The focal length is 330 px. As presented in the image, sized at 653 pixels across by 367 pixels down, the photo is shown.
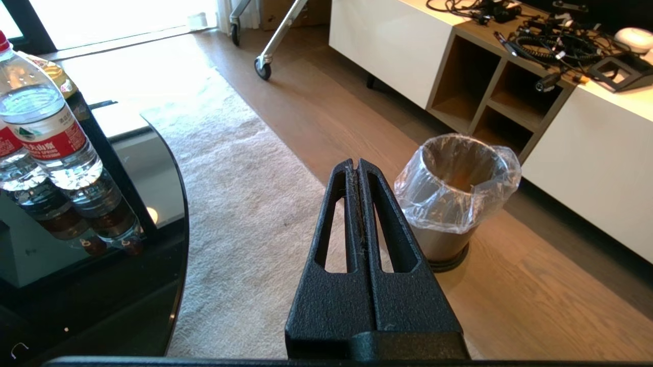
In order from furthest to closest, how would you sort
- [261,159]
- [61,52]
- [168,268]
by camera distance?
[61,52], [261,159], [168,268]

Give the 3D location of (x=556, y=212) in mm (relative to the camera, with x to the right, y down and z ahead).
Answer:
(727, 67, 1053)

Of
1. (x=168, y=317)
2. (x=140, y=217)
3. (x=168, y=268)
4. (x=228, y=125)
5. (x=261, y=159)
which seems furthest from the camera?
(x=228, y=125)

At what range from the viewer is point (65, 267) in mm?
394

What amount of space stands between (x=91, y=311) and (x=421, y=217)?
1.829 feet

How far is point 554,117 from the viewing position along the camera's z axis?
849 millimetres

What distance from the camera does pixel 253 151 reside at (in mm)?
1167

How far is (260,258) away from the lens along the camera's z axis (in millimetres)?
895

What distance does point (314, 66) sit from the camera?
157.3cm

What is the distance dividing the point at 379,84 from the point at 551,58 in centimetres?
77.1

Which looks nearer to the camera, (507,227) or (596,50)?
(596,50)

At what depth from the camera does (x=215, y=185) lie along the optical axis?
105.6 cm

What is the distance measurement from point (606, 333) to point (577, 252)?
0.227 meters

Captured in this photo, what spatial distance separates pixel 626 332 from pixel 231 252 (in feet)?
3.308

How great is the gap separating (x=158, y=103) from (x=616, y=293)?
1626 millimetres

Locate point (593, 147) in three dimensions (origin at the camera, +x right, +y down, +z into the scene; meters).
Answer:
(0.648, -0.108, 0.806)

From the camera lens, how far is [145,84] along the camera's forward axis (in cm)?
141.1

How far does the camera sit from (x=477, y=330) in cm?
80.1

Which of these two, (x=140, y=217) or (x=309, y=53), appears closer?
(x=140, y=217)

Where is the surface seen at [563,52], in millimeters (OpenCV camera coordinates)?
(582, -342, 812)

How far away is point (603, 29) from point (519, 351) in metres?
0.951

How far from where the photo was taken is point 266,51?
4.720ft

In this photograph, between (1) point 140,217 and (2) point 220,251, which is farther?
(2) point 220,251
